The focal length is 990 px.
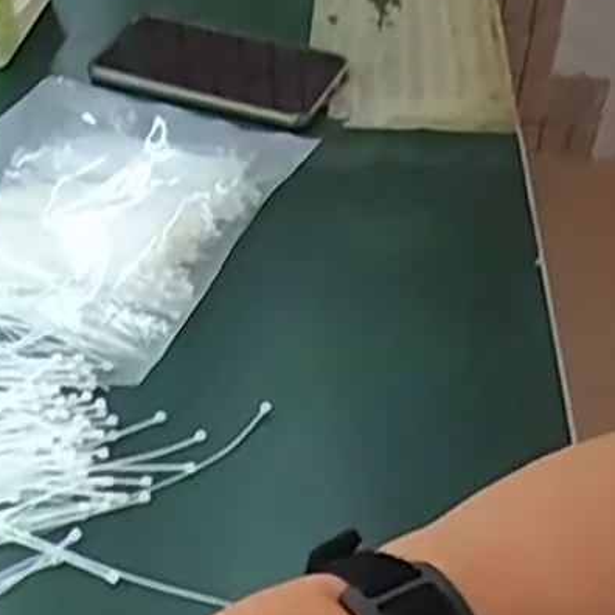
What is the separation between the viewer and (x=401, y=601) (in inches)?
11.40

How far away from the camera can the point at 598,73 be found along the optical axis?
57.57 inches

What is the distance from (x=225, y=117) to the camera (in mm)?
594

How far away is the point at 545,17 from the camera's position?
1.452 metres

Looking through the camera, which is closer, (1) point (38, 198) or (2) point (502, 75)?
(1) point (38, 198)

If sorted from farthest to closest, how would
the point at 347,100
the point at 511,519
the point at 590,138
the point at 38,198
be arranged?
the point at 590,138 > the point at 347,100 > the point at 38,198 > the point at 511,519

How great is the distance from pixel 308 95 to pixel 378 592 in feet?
1.423

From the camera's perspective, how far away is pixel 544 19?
4.783ft

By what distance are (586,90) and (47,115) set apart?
43.22 inches

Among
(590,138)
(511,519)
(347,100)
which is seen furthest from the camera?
(590,138)

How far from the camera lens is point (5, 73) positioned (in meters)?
0.658

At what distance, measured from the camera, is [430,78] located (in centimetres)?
62.5

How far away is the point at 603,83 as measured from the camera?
1.472 m

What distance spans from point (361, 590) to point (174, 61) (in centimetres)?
46.0

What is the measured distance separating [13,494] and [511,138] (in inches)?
13.41

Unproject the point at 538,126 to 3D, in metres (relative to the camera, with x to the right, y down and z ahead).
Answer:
(0.363, -0.285, 1.588)

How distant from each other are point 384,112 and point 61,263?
0.740 feet

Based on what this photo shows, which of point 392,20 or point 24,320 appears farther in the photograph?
point 392,20

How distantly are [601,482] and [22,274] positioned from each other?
0.992ft

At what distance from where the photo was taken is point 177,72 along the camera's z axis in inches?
26.32

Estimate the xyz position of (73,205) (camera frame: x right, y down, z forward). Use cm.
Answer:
(-12.5, -5.4, 52.5)

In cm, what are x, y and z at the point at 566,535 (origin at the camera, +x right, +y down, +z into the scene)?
(8.0, 7.1, 31.0)

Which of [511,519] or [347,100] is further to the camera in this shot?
[347,100]
